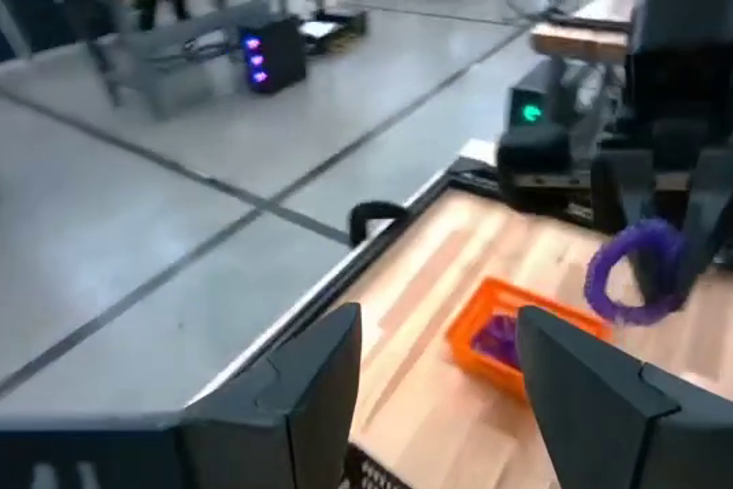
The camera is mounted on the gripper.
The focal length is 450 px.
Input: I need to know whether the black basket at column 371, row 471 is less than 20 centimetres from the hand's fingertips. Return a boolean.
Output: false
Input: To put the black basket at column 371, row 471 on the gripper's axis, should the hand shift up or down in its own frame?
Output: Shift down.
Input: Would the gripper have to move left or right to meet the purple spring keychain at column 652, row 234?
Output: I'm going with right.
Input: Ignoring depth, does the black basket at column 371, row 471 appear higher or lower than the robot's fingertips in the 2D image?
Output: In the 2D image, the black basket at column 371, row 471 appears lower than the robot's fingertips.
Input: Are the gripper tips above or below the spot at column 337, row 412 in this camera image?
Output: The gripper tips appear above the spot at column 337, row 412 in the camera image.
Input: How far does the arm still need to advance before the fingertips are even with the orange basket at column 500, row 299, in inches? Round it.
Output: 16 inches from the fingertips.
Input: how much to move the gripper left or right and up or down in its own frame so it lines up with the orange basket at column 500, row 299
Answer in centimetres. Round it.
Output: Go 10 centimetres right and 19 centimetres down.
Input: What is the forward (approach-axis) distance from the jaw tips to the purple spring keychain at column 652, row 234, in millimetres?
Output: 83 millimetres or so.
